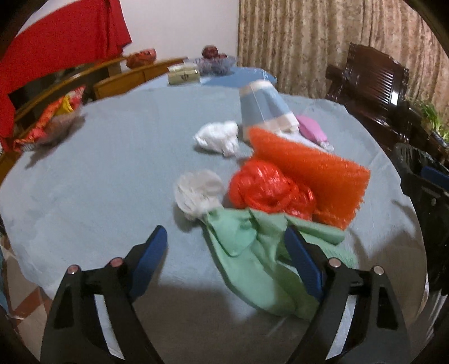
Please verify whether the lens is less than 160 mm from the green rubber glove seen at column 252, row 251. yes
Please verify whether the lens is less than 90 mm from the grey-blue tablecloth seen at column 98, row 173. no
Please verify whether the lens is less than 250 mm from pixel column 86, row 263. yes
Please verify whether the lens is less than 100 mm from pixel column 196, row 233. no
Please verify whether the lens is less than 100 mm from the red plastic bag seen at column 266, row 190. no
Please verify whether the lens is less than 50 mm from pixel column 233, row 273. no
